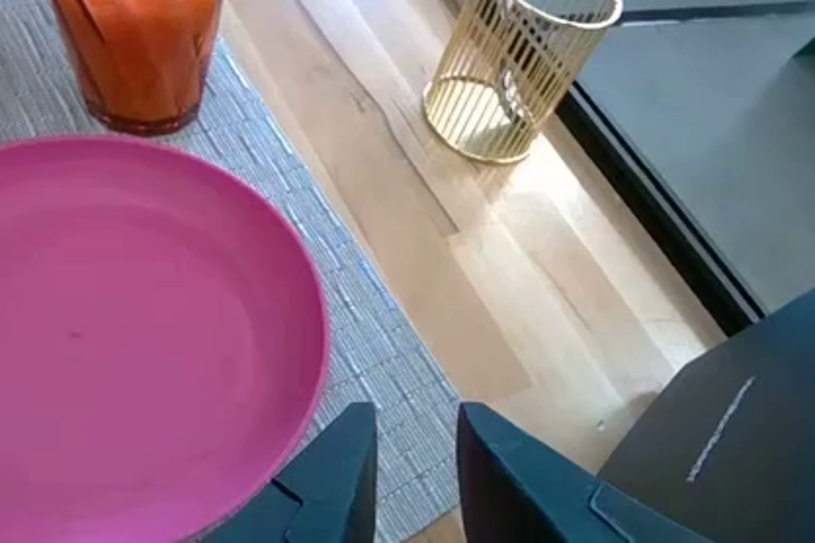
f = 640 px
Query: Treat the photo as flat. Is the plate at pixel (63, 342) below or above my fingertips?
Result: above
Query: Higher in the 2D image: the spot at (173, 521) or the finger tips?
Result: the finger tips
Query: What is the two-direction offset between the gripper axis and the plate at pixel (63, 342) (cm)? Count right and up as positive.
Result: [-14.1, -4.2]
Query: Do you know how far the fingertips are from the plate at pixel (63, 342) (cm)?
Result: 21.2
